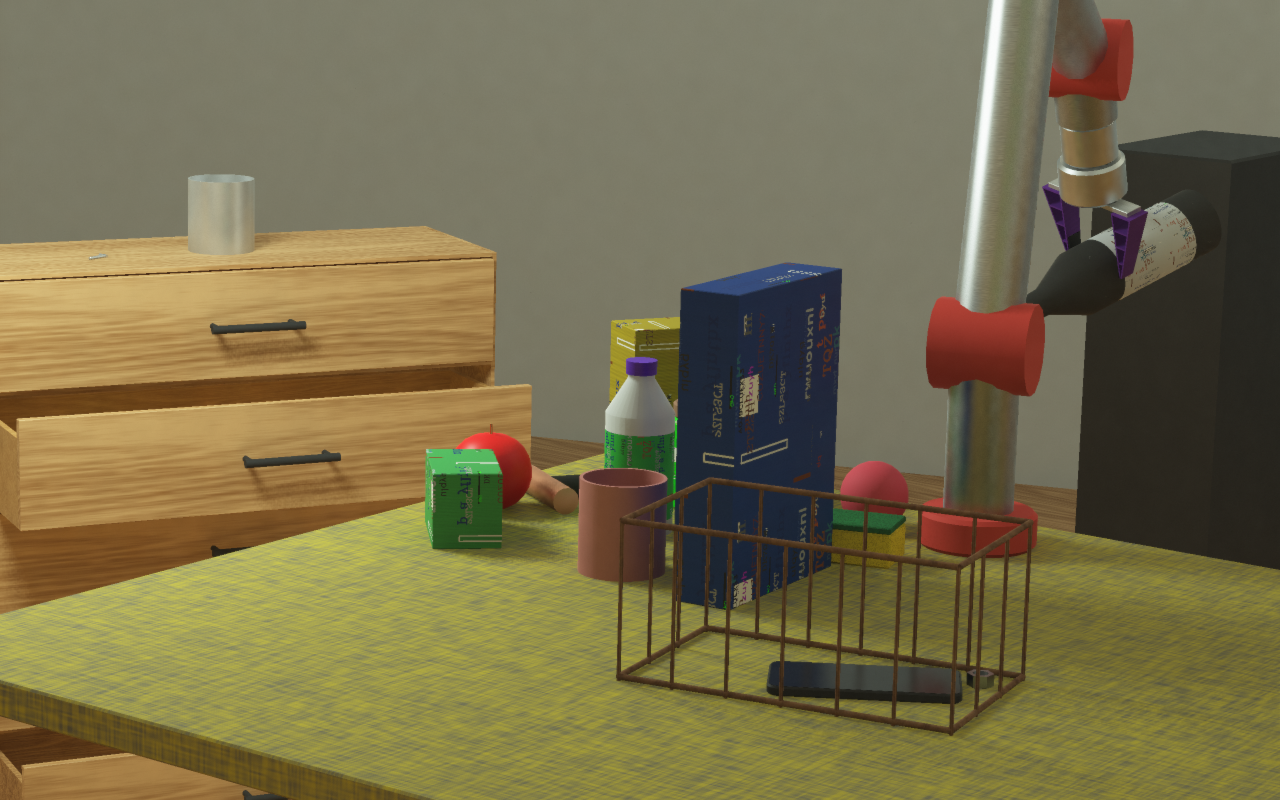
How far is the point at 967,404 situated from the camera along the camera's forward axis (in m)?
2.850

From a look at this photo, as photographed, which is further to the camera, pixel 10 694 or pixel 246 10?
pixel 246 10

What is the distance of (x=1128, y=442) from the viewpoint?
4386 mm

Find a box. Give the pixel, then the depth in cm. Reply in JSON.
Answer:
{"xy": [463, 499], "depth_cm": 283.0}

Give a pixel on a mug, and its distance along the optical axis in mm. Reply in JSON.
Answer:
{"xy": [602, 523], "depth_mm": 2730}

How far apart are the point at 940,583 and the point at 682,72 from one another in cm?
365.5

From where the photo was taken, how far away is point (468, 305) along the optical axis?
4.126 meters

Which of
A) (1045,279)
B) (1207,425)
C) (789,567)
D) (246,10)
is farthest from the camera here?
(246,10)

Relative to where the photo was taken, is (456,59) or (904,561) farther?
(456,59)

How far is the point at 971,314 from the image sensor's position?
9.312ft

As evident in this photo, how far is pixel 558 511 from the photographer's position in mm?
2981

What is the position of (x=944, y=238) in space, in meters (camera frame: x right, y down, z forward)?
(0.621, -0.329, 6.187)

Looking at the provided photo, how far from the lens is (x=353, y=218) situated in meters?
6.616

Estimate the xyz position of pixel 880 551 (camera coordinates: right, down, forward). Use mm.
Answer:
(222, 140, 2801)

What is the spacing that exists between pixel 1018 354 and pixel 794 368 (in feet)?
0.800

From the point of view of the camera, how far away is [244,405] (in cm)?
387.0

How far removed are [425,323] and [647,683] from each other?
174.1 centimetres

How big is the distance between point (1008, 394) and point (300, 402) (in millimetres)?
1312

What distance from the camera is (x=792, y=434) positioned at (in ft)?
8.888
